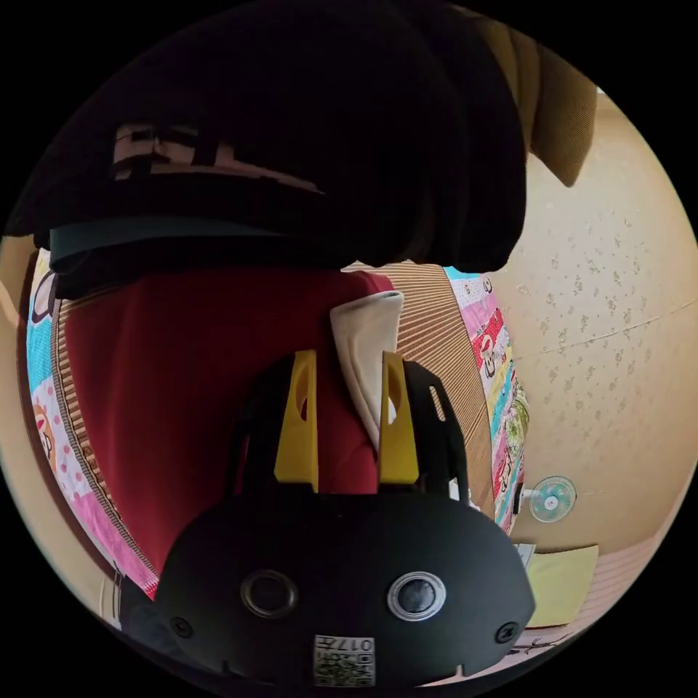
> Depth of the spot at pixel (x=509, y=474) from the viewer?
It's roughly 93.2 centimetres from the lens.
> How far back from the lens is the spot at pixel (x=490, y=450)?
I'd say 71.9 centimetres.
> how about the spot at pixel (x=484, y=305), is it farther than 70 centimetres from the camera
Reply YES or NO.
YES.
> What's the range from the camera to the spot at pixel (x=490, y=310)?
The camera is 105.2 centimetres from the spot at pixel (x=490, y=310).
> which one is more distant the spot at pixel (x=470, y=439) or the spot at pixel (x=509, y=319)
It's the spot at pixel (x=509, y=319).
> Say the depth of the spot at pixel (x=527, y=440).
Depth: 125.7 centimetres.
